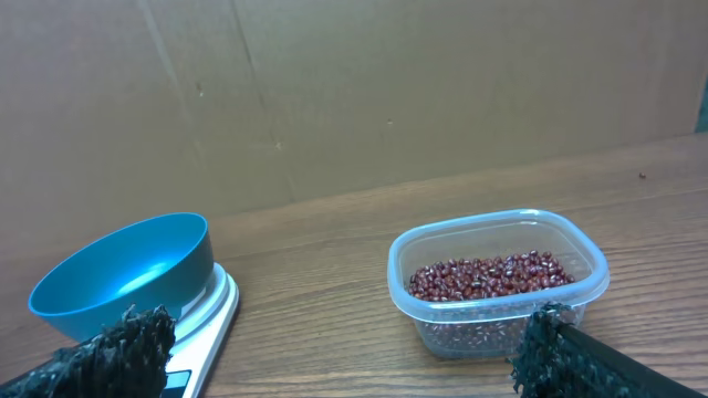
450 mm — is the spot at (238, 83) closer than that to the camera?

Nope

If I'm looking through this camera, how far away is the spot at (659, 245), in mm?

Around 356 mm.

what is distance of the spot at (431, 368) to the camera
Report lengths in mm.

Maybe 289 mm.

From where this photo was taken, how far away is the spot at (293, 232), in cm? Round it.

55 cm from the camera.

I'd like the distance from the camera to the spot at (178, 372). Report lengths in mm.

Depth: 316 mm.

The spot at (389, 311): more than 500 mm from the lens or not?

Nope

